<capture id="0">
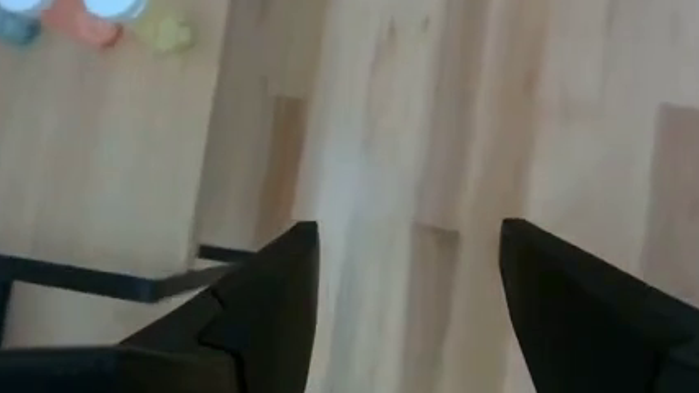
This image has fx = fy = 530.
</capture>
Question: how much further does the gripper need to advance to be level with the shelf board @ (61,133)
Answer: The shelf board @ (61,133) is 176 mm ahead.

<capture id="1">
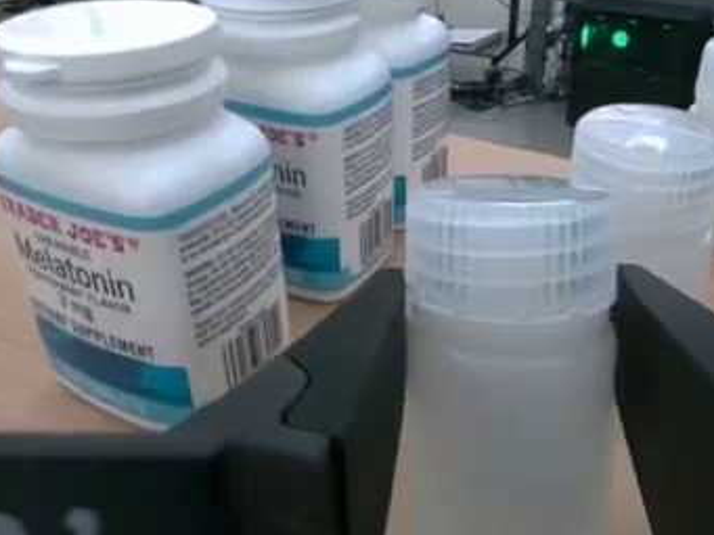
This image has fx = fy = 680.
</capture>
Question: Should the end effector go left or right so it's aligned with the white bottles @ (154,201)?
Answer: I'd say left.

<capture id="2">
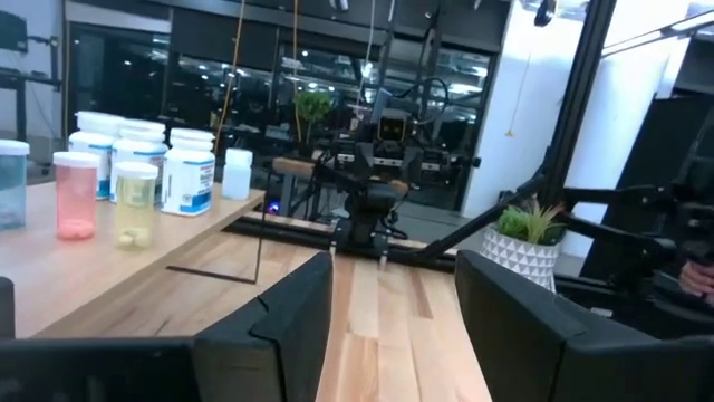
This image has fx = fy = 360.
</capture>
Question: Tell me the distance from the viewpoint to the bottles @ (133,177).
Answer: About 250 mm.

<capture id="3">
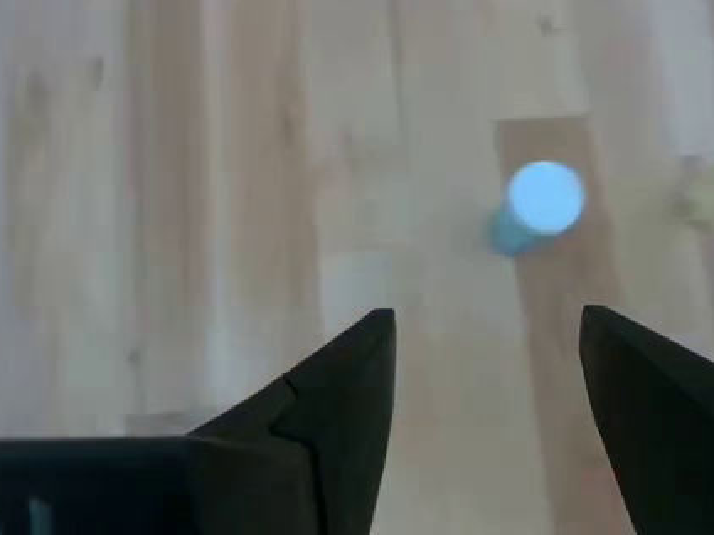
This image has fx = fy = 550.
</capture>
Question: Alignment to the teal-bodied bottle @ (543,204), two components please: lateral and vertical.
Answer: 26 mm right and 1 mm up, then it's aligned.

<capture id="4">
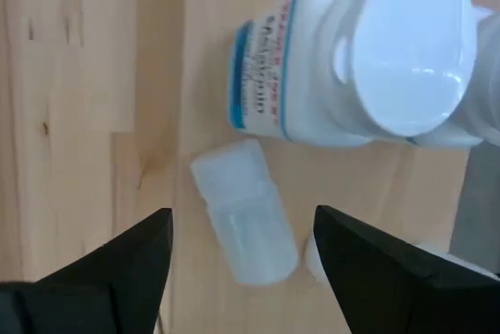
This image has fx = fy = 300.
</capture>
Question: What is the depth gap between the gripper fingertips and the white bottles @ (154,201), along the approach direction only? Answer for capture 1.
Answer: The white bottles @ (154,201) is 27 mm ahead.

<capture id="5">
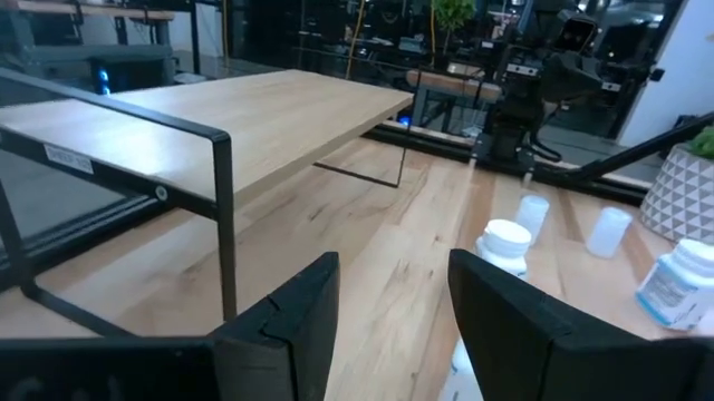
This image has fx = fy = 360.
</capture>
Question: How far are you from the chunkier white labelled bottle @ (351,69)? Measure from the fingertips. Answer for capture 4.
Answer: roughly 60 mm

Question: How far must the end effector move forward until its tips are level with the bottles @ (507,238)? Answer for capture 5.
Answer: 189 mm ahead.

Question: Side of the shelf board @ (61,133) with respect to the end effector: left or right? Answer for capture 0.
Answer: Confirmed: left.

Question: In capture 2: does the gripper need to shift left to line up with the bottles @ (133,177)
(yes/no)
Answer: yes

